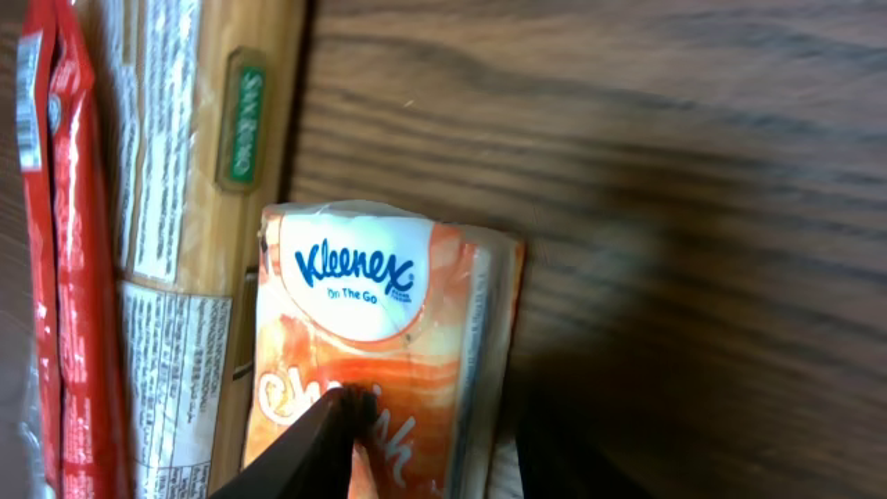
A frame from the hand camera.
If this shot were displayed unmirrored, unlike a selfie preview, is the white barcode on the right or left of the package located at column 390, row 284? left
If this photo were rotated a quarter turn counterclockwise, would the package end up above or below the white barcode? above
Turn the image a quarter turn counterclockwise. Which of the package or the white barcode would then be further right? the package
